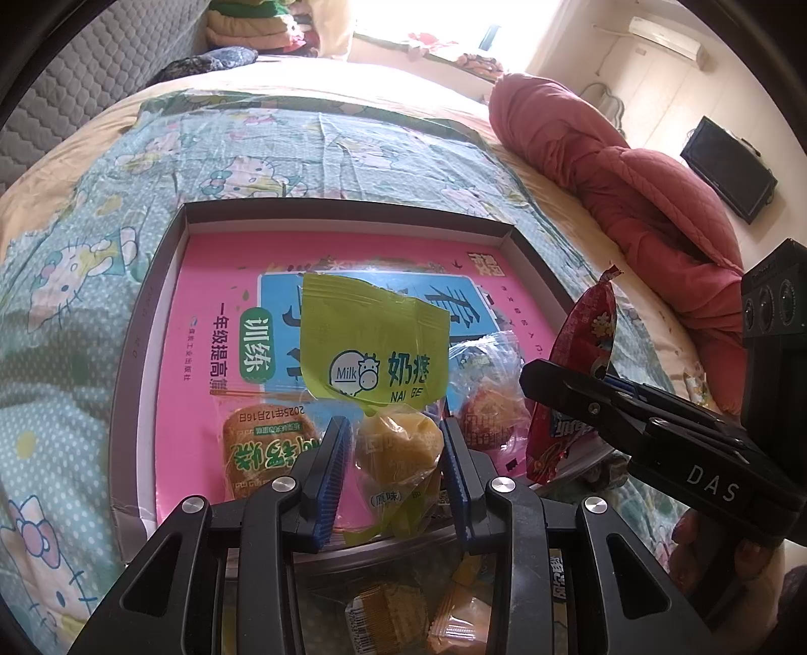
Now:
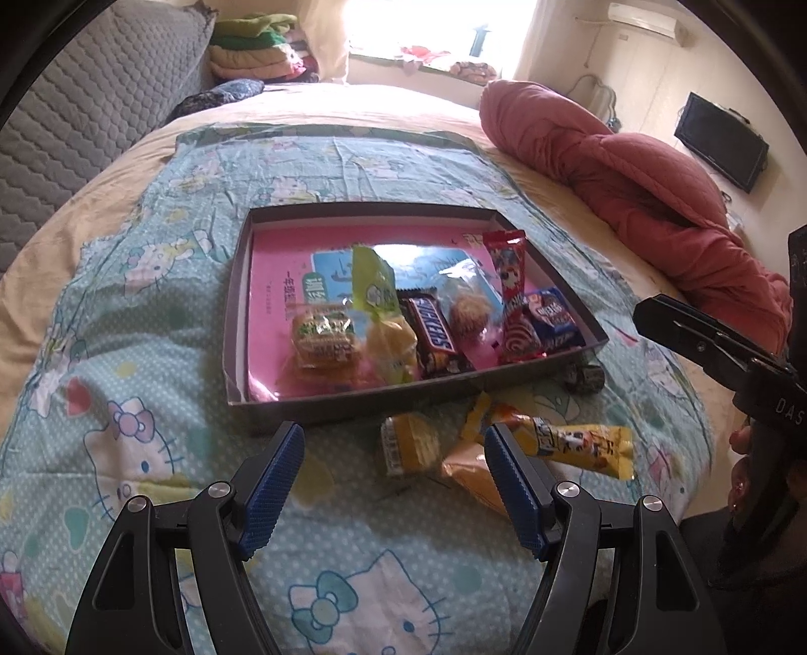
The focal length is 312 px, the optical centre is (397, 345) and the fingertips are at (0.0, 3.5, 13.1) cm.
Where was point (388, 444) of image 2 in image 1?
[355, 629]
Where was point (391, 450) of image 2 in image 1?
[360, 635]
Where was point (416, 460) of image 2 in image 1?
[394, 641]
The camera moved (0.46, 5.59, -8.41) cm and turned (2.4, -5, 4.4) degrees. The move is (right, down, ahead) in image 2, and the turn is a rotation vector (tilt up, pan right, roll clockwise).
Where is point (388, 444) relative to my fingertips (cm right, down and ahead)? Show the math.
Same point in image 1: (355, 629)
Lens distortion: too large to triangulate
Estimated depth ≈ 15.9 cm
Right of the camera ≈ -0.5 cm
Down from the camera ≈ 5.2 cm
Offset = (right, down, depth) - fingertips = (-0.5, 5.2, 15.9) - (0.0, 3.5, 13.1) = (-0.5, 1.7, 2.8) cm
Between the fingers? no
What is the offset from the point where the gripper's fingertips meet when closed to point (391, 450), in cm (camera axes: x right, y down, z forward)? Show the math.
Same point in image 1: (360, 635)
Lens distortion: too large to triangulate
Estimated depth ≈ 15.8 cm
Right of the camera ≈ -0.3 cm
Down from the camera ≈ 5.5 cm
Offset = (right, down, depth) - fingertips = (-0.3, 5.5, 15.8) - (0.0, 3.5, 13.1) = (-0.3, 2.0, 2.7) cm
Between the fingers? no
